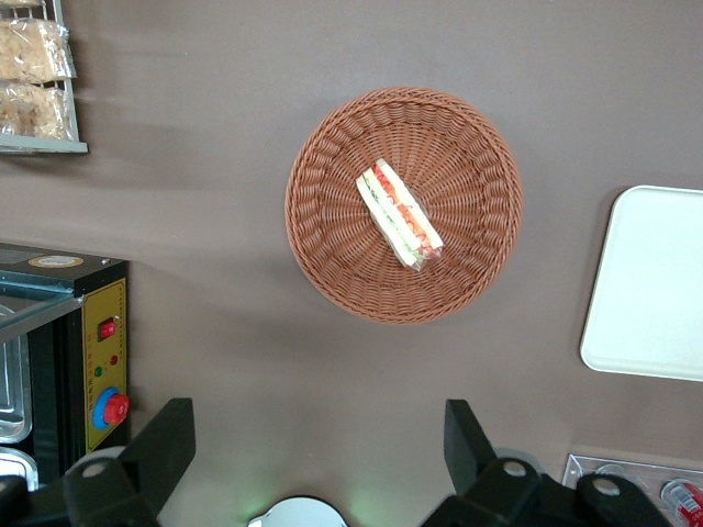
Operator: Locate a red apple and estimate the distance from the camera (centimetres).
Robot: I don't see any red apple in this image.
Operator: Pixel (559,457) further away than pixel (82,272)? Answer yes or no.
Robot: yes
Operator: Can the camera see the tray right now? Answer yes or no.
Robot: yes
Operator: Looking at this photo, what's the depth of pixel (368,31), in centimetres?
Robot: 53.2 cm
